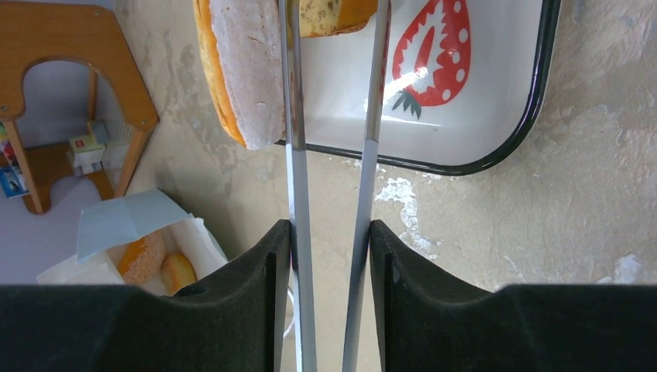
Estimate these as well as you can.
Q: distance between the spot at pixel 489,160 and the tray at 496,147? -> Straight line: 0.3 in.
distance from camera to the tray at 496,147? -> Roughly 6.2 in.
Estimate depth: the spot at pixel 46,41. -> About 16.3 in from the camera.
